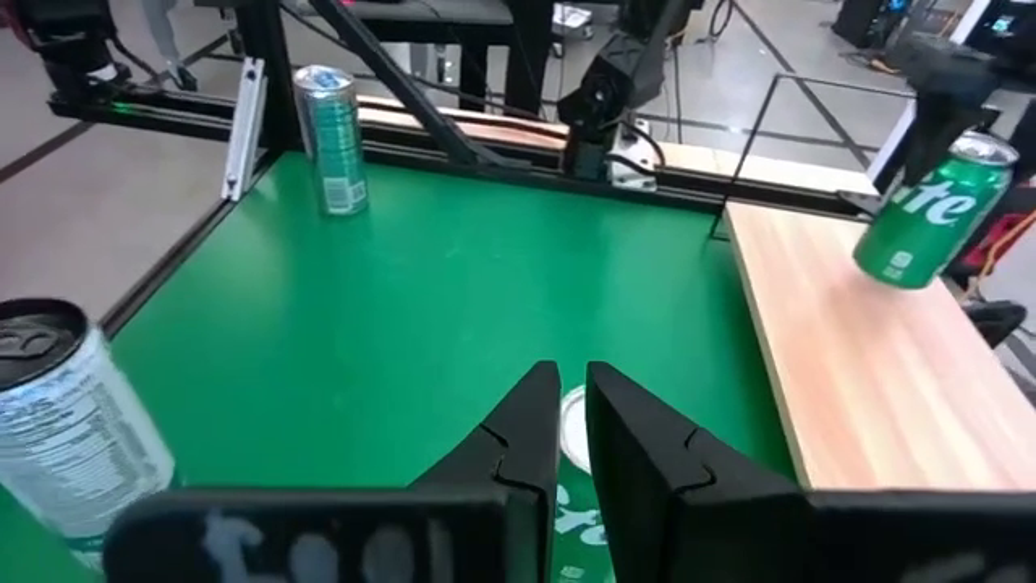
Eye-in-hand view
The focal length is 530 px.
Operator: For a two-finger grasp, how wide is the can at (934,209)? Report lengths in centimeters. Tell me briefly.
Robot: Around 6.1 centimeters, I'd say.
